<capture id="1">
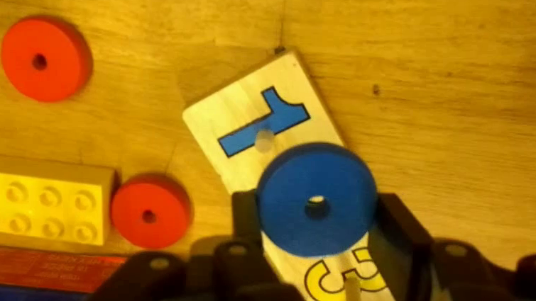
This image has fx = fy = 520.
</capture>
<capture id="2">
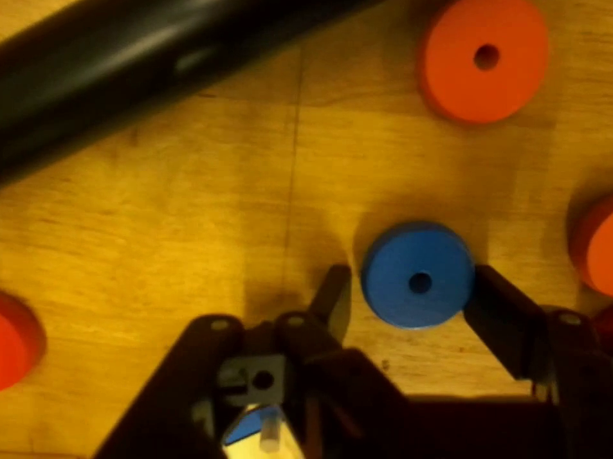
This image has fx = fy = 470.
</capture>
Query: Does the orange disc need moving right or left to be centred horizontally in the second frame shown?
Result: Left
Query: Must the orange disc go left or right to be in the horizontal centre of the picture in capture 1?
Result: Right
